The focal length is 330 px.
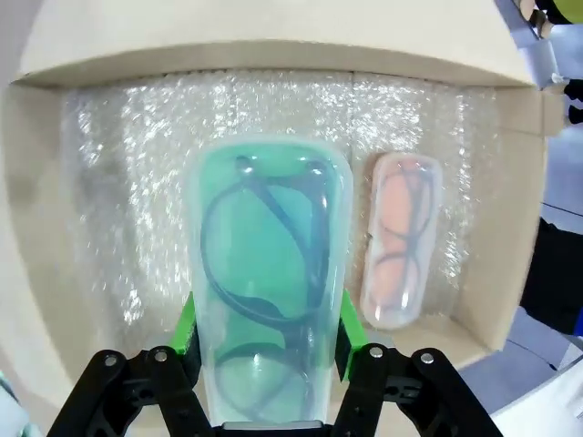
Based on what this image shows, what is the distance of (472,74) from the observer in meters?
0.20

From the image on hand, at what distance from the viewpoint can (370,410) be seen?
74 millimetres

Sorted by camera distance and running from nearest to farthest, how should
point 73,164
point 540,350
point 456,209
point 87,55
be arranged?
point 87,55 → point 73,164 → point 456,209 → point 540,350

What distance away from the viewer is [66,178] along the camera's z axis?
0.631 ft

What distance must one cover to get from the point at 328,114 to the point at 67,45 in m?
0.19

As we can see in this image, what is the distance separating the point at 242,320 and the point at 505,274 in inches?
9.96

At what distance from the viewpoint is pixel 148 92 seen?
0.664ft

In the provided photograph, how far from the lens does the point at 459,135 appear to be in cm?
27.4

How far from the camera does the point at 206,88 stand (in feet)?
0.70

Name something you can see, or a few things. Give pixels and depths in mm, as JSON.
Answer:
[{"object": "mint-green case", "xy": [269, 264], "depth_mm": 109}, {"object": "pink case", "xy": [401, 241], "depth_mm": 272}, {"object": "bubble wrap", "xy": [118, 182], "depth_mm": 226}]

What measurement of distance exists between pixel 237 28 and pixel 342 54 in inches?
2.68

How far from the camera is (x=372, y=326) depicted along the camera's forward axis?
295mm

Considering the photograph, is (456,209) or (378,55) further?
(456,209)

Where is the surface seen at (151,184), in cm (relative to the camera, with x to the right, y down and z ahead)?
(-10.6, -3.0, 23.3)

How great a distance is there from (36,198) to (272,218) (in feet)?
0.52

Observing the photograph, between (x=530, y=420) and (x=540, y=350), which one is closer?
(x=530, y=420)

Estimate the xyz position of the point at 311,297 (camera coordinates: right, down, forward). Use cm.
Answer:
(0.7, 2.5, 11.3)

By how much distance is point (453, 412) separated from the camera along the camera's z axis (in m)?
0.07
